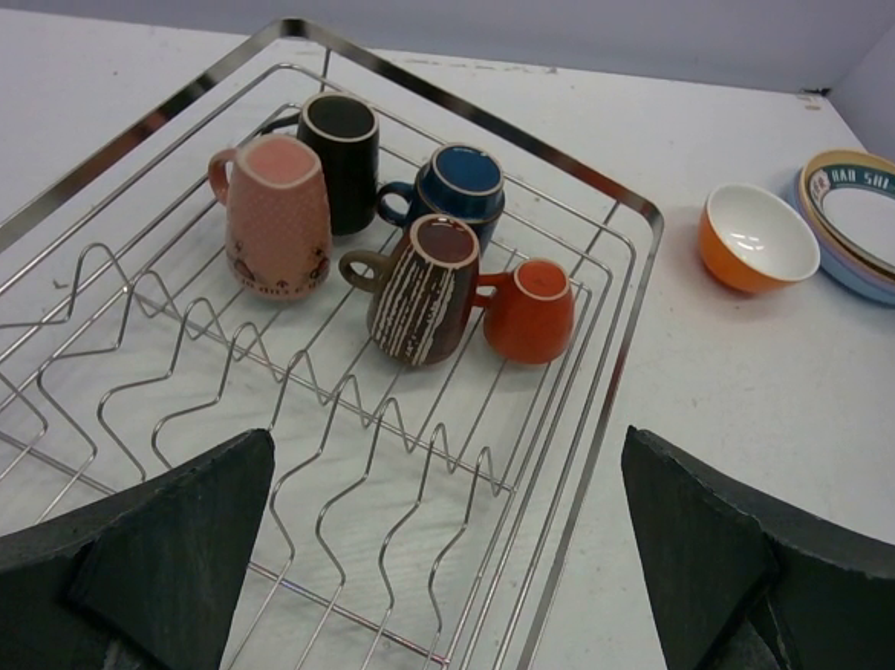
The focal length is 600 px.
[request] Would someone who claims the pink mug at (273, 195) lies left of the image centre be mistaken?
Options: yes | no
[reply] no
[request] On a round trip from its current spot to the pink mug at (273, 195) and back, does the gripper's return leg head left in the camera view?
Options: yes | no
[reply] no
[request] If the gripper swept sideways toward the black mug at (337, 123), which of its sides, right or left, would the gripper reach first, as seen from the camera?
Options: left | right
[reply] right
